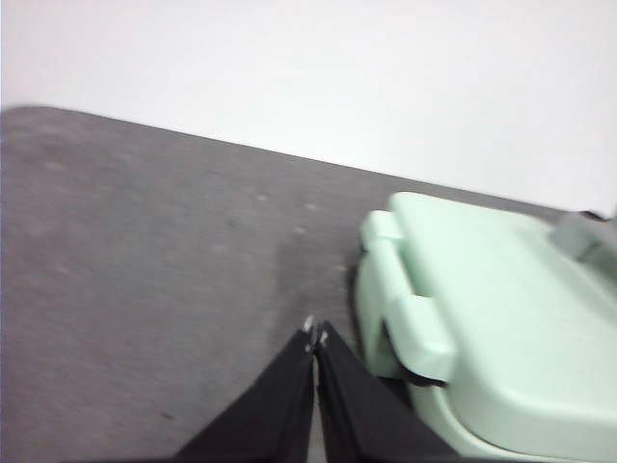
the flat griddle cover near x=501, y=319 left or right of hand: right
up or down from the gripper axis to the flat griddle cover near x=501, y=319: down
